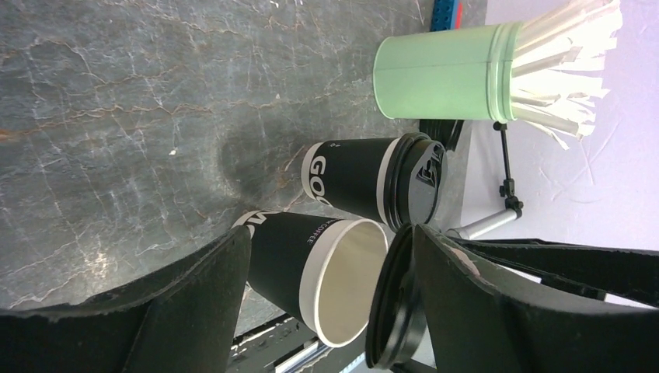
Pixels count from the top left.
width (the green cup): 9.7 cm.
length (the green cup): 15.3 cm.
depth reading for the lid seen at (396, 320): 16.9 cm.
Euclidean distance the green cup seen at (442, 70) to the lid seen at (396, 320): 28.8 cm.
